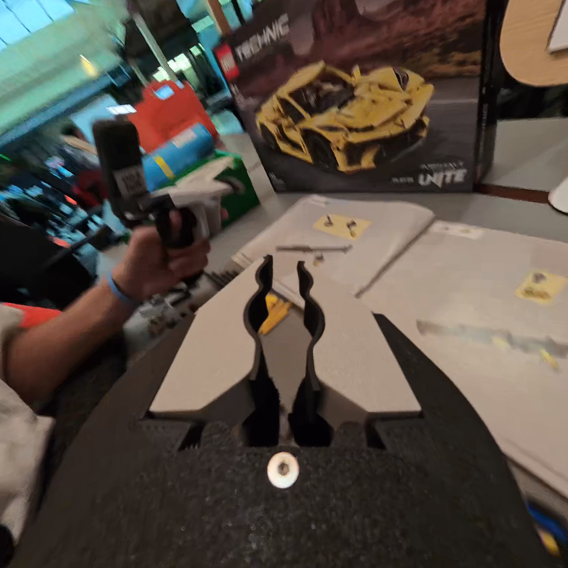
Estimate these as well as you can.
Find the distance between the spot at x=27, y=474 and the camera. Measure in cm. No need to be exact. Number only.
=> 26
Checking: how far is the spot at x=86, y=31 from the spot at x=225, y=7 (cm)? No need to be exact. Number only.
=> 246
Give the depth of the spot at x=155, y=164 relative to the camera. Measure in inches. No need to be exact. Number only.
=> 44
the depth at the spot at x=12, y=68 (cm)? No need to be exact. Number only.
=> 431
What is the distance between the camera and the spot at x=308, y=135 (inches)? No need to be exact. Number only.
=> 17
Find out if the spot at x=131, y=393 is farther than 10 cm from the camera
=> No
